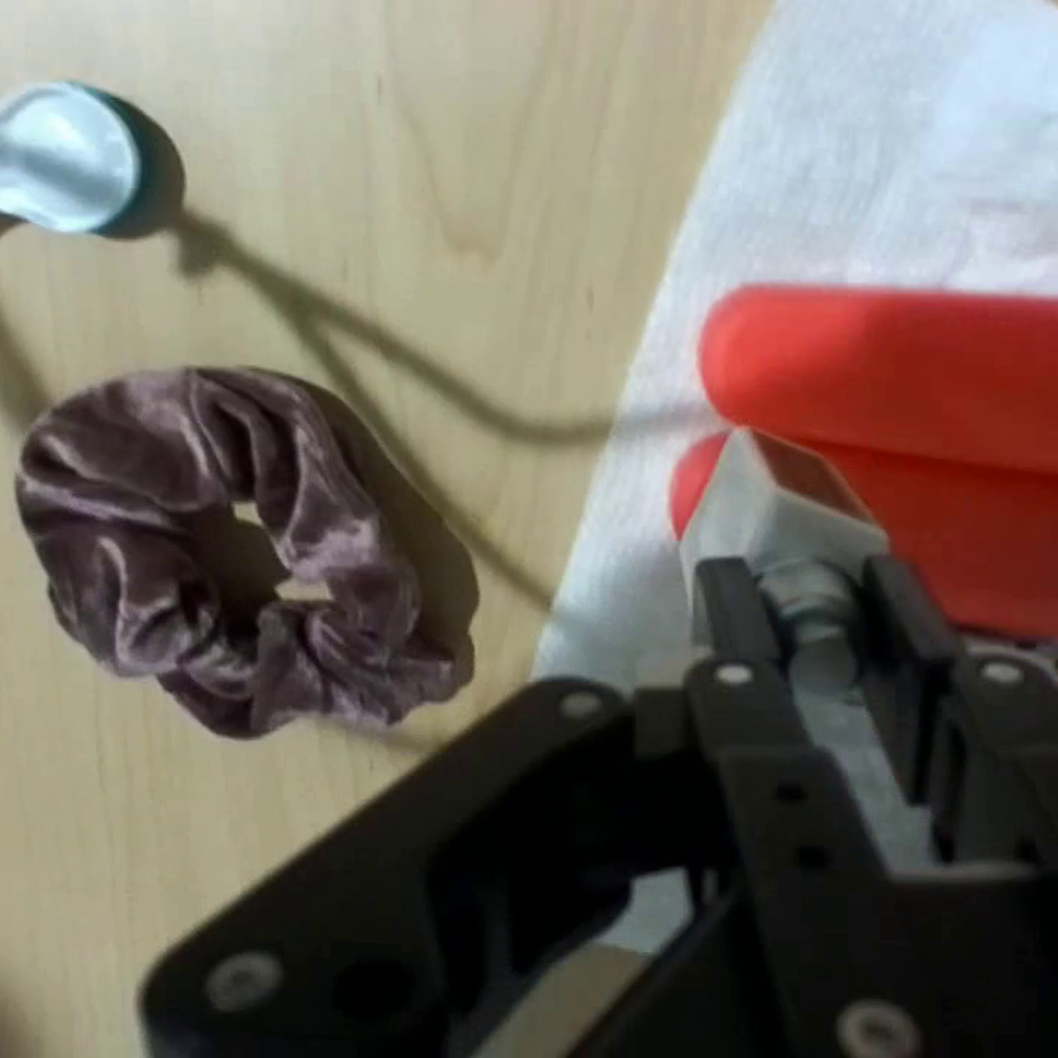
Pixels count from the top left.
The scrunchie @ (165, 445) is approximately 7.1 cm in width.
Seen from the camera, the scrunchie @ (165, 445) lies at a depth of 24.4 cm.
